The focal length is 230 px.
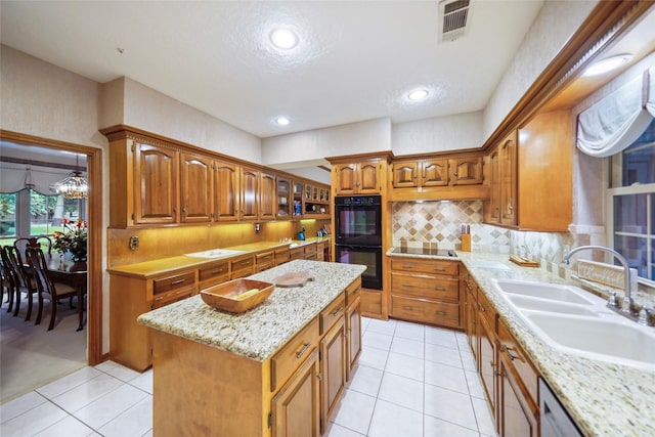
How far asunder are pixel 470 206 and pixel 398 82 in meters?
1.93

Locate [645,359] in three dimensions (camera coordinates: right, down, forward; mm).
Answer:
(1381, 614, 992)

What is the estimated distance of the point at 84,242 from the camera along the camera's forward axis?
3162mm

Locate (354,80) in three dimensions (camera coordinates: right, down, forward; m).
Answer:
(0.27, -1.35, 2.24)

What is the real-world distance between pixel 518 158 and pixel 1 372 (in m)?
4.92

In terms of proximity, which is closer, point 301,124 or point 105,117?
point 105,117

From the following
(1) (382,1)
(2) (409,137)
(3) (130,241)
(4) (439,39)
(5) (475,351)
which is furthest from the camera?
(2) (409,137)

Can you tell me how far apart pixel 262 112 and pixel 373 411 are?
324 centimetres

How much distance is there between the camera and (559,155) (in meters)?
1.69

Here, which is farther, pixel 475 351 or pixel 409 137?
pixel 409 137

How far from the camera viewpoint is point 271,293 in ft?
4.39

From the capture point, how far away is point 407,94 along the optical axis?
8.25ft

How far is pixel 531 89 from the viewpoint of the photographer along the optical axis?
1.54 metres

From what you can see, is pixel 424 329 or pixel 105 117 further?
pixel 424 329

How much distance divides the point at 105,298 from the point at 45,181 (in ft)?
14.7

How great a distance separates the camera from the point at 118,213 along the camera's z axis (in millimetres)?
2211

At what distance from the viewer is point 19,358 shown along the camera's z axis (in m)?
2.25

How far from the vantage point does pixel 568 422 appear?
68 cm

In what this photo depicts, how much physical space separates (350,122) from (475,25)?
1760 millimetres

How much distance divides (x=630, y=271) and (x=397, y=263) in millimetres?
1982

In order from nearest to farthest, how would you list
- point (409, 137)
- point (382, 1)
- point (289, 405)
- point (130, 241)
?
point (289, 405)
point (382, 1)
point (130, 241)
point (409, 137)

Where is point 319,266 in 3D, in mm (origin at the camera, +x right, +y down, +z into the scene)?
(-74, 465, 2205)

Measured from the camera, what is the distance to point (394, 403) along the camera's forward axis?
1.73 meters
